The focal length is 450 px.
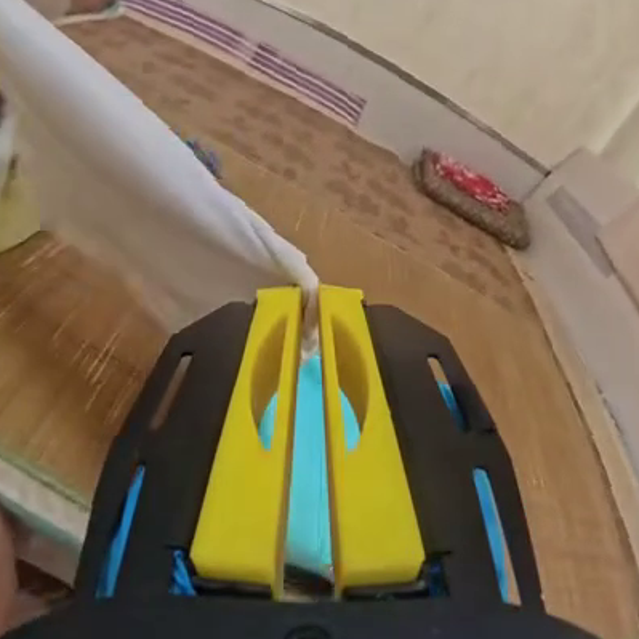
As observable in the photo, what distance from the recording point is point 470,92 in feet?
5.81

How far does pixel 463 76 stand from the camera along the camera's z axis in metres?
1.73

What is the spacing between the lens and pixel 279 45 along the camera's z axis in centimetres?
169.9

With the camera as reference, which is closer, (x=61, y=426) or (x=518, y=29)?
(x=61, y=426)

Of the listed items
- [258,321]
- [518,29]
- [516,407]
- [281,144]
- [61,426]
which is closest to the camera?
[258,321]

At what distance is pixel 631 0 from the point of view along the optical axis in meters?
1.41

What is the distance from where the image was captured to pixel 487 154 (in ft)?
6.26

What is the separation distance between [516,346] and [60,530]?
3.691ft

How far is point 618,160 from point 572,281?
27.56 inches

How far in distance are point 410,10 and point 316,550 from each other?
1966mm

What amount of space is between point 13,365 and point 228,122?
1.05 m

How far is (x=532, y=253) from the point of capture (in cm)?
179.4

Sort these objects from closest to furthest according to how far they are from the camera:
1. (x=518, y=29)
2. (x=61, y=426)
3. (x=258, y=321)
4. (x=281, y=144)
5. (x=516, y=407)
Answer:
(x=258, y=321) < (x=61, y=426) < (x=516, y=407) < (x=281, y=144) < (x=518, y=29)

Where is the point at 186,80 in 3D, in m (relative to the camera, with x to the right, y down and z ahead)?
(-0.449, -0.811, 1.351)

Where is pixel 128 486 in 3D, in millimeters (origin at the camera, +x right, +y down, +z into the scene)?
(-32, 28, 68)

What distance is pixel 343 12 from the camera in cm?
161.6

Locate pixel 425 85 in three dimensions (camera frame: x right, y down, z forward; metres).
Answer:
(0.473, -1.012, 1.768)

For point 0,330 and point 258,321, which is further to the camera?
point 0,330

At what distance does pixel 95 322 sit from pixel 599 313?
149.5 cm

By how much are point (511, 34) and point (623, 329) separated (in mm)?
1312

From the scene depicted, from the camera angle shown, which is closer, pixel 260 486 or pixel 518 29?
pixel 260 486

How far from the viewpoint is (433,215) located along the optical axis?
157.2 centimetres

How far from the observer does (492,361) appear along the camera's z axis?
3.371 ft
